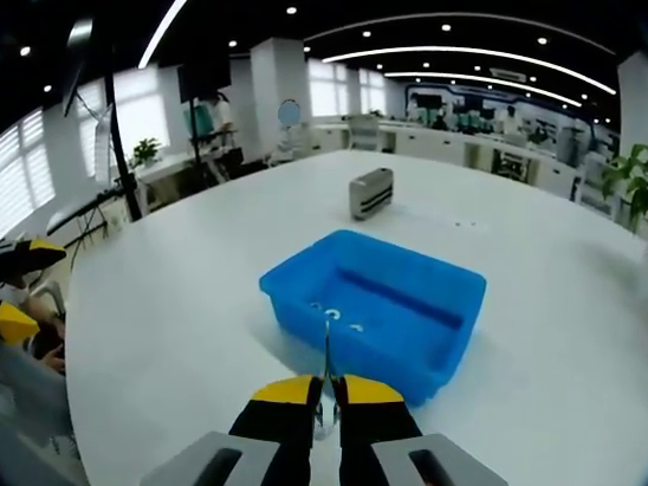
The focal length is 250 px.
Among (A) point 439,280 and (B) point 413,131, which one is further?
(B) point 413,131

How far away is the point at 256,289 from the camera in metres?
0.28

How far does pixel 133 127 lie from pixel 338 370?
448.8 cm

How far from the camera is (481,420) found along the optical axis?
0.399 ft

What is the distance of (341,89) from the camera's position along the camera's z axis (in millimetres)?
5284

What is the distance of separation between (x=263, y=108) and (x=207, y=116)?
2.72m

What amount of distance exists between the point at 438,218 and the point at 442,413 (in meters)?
0.35

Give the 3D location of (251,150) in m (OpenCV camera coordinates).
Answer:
(-1.417, -1.816, 4.523)

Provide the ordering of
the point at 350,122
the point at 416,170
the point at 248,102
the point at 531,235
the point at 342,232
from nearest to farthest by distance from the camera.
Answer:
the point at 342,232, the point at 531,235, the point at 416,170, the point at 350,122, the point at 248,102

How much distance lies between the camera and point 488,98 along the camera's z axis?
13.132 ft

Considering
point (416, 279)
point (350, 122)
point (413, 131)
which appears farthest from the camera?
point (350, 122)

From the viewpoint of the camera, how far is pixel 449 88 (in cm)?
451.5

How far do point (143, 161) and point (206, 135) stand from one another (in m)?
1.51

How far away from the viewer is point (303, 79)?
3.78m

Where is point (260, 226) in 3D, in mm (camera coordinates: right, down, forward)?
(-112, -30, 432)

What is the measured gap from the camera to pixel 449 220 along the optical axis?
0.41 meters

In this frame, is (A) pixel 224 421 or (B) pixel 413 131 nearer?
(A) pixel 224 421

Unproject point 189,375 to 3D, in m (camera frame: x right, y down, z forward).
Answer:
(-0.120, 0.116, 0.176)

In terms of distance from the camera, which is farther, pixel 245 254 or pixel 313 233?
pixel 313 233

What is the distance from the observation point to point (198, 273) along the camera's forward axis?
315 millimetres

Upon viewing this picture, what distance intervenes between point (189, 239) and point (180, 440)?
1.179 ft

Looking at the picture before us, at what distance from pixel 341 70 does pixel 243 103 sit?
106.57 inches

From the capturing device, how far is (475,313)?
0.15 meters
